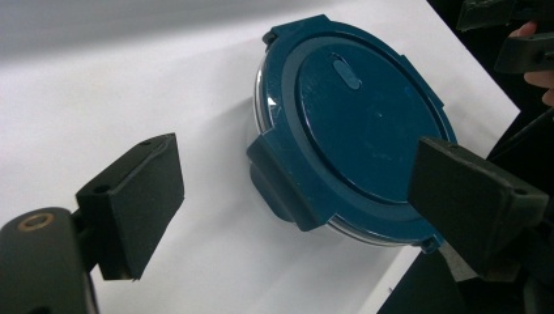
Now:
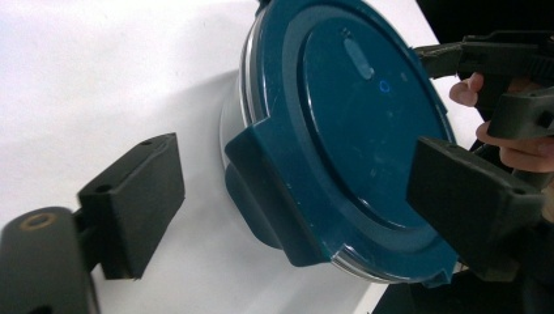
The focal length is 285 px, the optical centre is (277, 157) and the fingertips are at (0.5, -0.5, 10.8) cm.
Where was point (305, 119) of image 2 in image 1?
[302, 126]
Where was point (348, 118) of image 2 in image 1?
[338, 121]
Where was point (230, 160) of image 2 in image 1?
[251, 160]
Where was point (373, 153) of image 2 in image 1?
[362, 145]
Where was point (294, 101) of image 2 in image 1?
[293, 114]
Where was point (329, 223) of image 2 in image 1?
[324, 197]
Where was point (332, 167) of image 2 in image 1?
[326, 157]
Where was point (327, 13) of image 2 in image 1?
[320, 43]
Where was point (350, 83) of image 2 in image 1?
[340, 94]
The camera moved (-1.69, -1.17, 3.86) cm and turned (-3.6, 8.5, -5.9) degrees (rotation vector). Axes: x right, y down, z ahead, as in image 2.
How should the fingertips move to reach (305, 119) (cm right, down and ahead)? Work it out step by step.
Match in image 1: (302, 126)
Lens distortion: small
Corrected for the turn = (302, 126) rotated by (3.6, -8.5, 5.9) degrees = (264, 108)
Disparity in x = 264 - 305 = -41 px
Pixels from centre = 264 - 277 = -13 px
Depth = (focal length × move right - pixels from centre × move ahead) / disparity = (285 × (-1.69) - (-13) × 3.86) / (-41) = (-481.65 - (-50.18)) / (-41) = -431.47 / (-41) = 10.5 cm
Right of the camera = (x - centre x) × depth / focal length = (305 - 277) × 10.5 / 285 = 1.0 cm
Down from the camera = (y - centre y) × depth / focal length = (119 - 157) × 10.5 / 285 = -1.4 cm
Offset = (right, down, depth) - fingertips = (1.0, -1.4, 10.5) - (0.5, -0.5, 10.8) = (0.5, -0.9, -0.3) cm
If I closed now, would that point be between the fingertips? yes
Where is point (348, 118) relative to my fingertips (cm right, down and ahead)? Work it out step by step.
Match in image 1: (338, 121)
Lens distortion: small
Corrected for the turn = (338, 121) rotated by (3.6, -8.5, 5.9) degrees = (299, 108)
Disparity in x = 299 - 348 = -49 px
Pixels from centre = 299 - 277 = 22 px
Depth = (focal length × move right - pixels from centre × move ahead) / disparity = (285 × (-1.69) - 22 × 3.86) / (-49) = (-481.65 - 84.92) / (-49) = -566.57 / (-49) = 11.6 cm
Right of the camera = (x - centre x) × depth / focal length = (348 - 277) × 11.6 / 285 = 2.9 cm
Down from the camera = (y - centre y) × depth / focal length = (118 - 157) × 11.6 / 285 = -1.6 cm
Offset = (right, down, depth) - fingertips = (2.9, -1.6, 11.6) - (0.5, -0.5, 10.8) = (2.4, -1.1, 0.8) cm
If I closed now, would that point be between the fingertips? maybe
